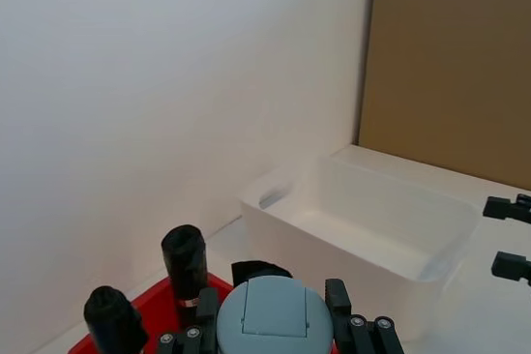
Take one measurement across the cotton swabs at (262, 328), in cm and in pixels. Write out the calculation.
Real size ≈ 4.8 cm
Endpoints: (216, 333), (331, 323)
Size in pixels = √((331 - 216)² + (333 - 323)²) = 115 px
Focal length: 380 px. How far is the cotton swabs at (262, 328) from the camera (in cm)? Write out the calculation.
Distance from the camera = focal length × real size / size in pixels = 380 × 4.8 / 115 = 15.9 cm
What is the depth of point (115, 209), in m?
0.50
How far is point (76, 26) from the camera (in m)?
0.40
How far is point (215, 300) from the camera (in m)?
0.17
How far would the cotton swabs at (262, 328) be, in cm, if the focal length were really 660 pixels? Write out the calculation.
Distance from the camera = focal length × real size / size in pixels = 660 × 4.8 / 115 = 27.5 cm
